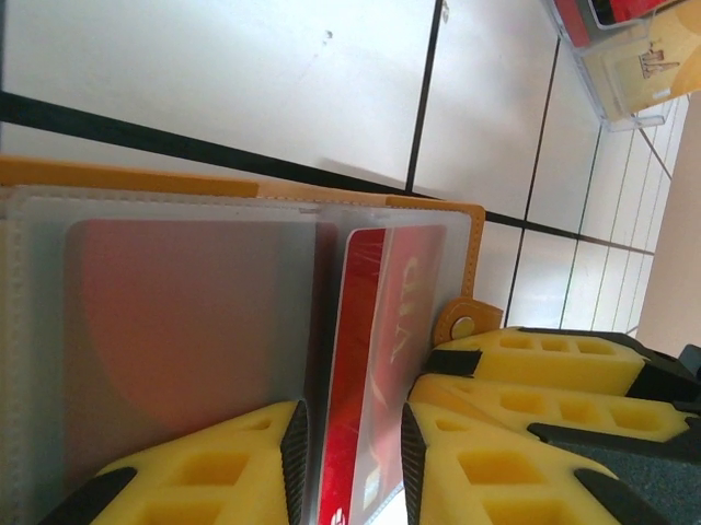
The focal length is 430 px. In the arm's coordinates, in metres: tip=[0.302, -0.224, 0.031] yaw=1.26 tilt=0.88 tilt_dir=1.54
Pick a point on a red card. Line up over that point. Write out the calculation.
Red card: pixel (356, 361)
Spot straight below the gripper: (330, 410)
Gap right in the picture ≈ 0.008 m
Gap up in the picture ≈ 0.009 m
Picture right, in the arm's axes = (cos(yaw), sin(yaw)) = (cos(1.26), sin(1.26)) = (0.306, 0.952)
Picture up, in the arm's axes = (-sin(yaw), cos(yaw)) = (-0.952, 0.306)
Move = gap right × picture right + gap up × picture up = 0.008 × (0.306, 0.952) + 0.009 × (-0.952, 0.306) = (-0.006, 0.010) m
Goal = tip + move = (0.302, -0.224) + (-0.006, 0.010) = (0.296, -0.214) m
Length of the move = √((-0.006)² + 0.010²) = 0.012 m
Lined up before the move (within 0.02 m)? 0.012 < 0.02, so yes
